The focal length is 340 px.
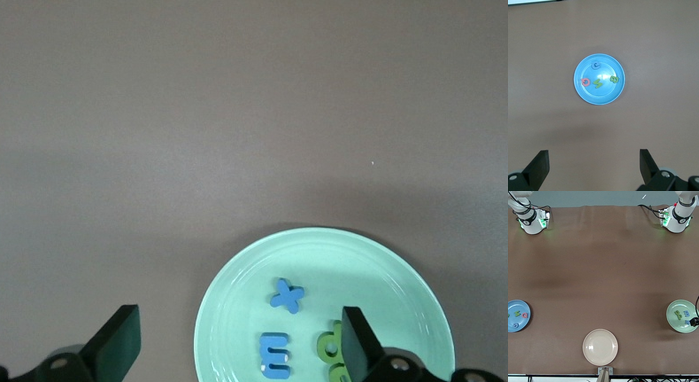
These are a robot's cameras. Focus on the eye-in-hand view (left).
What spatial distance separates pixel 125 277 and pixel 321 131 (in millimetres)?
224

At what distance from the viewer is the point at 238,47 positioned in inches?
12.03

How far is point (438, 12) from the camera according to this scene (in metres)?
0.27

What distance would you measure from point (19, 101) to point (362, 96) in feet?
1.09

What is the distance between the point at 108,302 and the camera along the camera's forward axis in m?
0.33

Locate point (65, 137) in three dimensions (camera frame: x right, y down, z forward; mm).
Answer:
(-183, -52, 337)

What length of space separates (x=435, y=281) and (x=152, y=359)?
0.853ft

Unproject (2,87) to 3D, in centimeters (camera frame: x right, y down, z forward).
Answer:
(-25.4, -10.5, 35.1)

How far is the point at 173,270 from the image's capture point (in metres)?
0.32

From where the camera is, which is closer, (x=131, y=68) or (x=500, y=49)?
(x=500, y=49)

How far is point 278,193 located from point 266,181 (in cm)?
1.4

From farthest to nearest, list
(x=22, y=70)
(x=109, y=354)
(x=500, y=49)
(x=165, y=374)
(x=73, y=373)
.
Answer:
(x=22, y=70) → (x=165, y=374) → (x=500, y=49) → (x=109, y=354) → (x=73, y=373)

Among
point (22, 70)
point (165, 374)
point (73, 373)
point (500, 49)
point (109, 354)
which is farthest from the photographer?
point (22, 70)

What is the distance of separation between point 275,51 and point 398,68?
0.10 metres

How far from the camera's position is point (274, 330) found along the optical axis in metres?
0.29

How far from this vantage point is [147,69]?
32.2cm

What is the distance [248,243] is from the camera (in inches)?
11.90

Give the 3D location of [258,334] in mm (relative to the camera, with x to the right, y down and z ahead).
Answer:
(4, 124, 295)

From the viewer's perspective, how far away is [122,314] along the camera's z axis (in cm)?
13.8

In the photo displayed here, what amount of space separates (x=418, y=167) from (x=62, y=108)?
1.091 feet

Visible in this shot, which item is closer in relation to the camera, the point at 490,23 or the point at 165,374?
the point at 490,23

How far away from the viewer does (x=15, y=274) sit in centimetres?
34.6

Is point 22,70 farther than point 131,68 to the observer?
Yes
